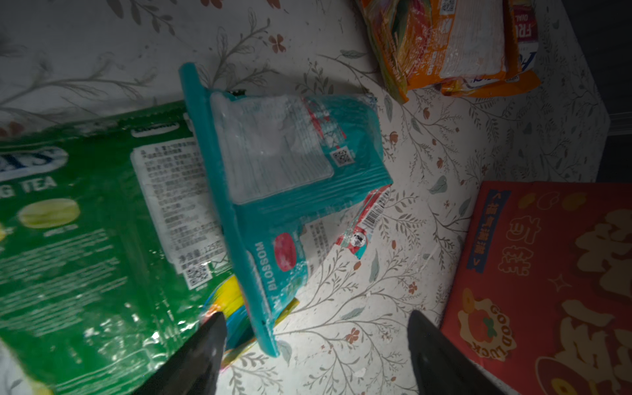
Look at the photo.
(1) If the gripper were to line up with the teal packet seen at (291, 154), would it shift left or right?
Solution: left
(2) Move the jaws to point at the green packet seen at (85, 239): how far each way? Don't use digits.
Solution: four inches to the left, then one inch up
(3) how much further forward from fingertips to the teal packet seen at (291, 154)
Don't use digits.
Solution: three inches
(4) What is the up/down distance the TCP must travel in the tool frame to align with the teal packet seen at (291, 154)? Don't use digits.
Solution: two inches up
